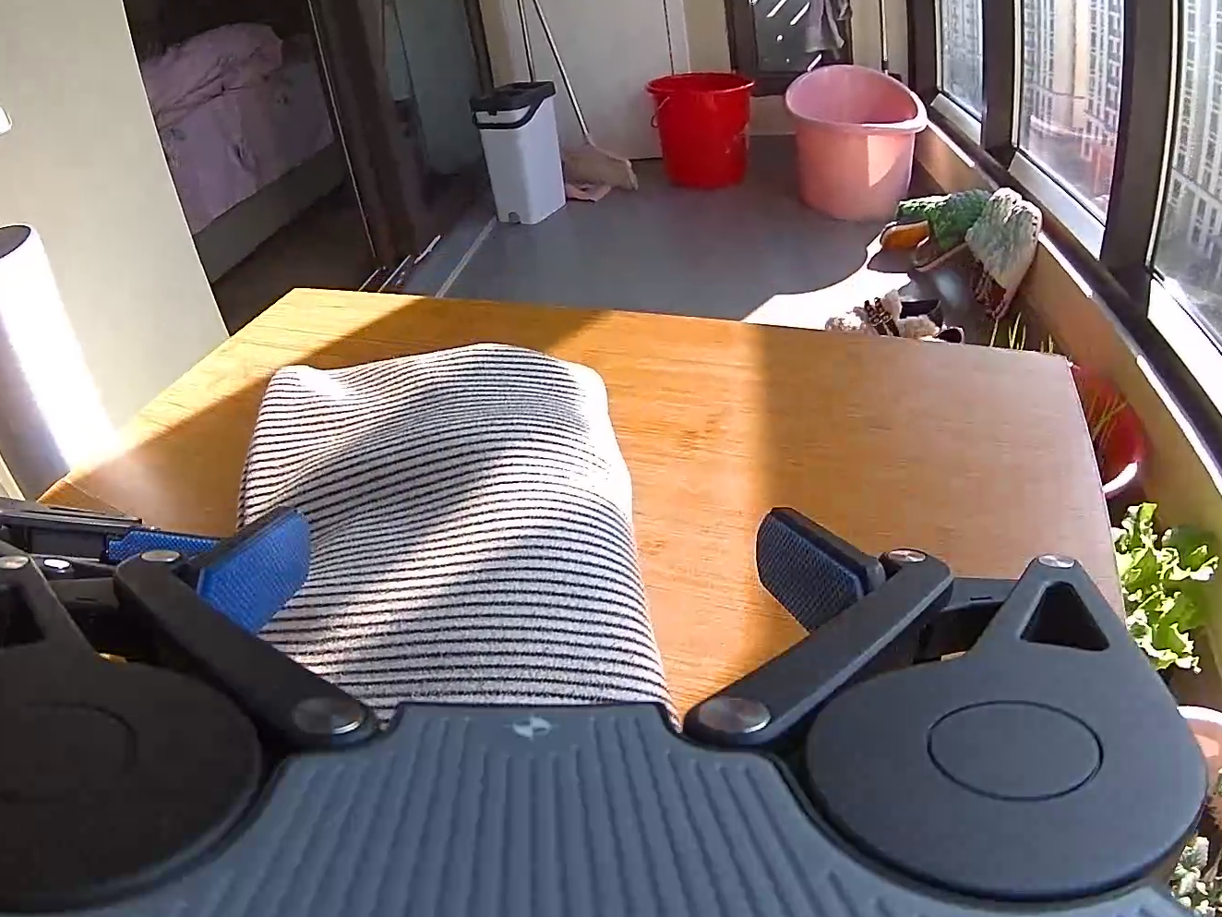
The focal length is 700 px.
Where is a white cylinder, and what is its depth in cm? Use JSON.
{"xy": [6, 354], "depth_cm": 38.2}
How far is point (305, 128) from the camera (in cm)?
219.4
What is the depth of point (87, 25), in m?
0.655
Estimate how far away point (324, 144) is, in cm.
231.1
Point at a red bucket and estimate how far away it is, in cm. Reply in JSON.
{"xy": [703, 127], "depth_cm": 193.5}
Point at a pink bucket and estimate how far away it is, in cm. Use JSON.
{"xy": [856, 141], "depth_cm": 159.2}
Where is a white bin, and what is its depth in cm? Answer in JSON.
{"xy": [523, 150], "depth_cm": 186.6}
